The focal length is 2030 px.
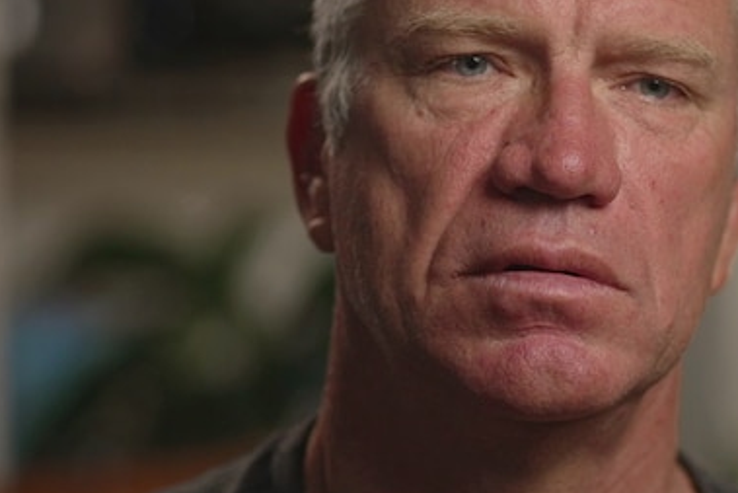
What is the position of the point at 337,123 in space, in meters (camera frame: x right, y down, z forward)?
(-0.02, -0.07, 1.10)

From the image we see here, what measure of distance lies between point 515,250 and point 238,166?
2.23m

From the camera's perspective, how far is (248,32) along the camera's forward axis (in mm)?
3069

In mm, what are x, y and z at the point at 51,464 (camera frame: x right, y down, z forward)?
(-445, 308, 2913)

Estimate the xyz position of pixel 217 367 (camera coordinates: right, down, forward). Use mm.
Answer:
(-217, 173, 2945)

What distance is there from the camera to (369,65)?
1.07 metres

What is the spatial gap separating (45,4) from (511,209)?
2.05m

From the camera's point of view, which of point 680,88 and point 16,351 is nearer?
point 680,88

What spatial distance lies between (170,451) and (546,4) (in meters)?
2.03

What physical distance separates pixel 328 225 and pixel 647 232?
21 centimetres

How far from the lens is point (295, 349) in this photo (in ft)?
9.97

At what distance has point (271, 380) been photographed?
3.00 meters

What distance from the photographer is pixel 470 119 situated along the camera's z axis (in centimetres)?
103

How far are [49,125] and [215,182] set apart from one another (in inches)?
15.2

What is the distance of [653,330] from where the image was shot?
1.03m

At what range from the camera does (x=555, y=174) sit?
99 centimetres

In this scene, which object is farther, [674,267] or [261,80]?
[261,80]

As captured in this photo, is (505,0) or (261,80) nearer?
(505,0)

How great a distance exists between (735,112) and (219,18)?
2.02 meters

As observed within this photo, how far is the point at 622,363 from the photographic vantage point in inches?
39.8

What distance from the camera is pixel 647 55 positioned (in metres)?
1.04
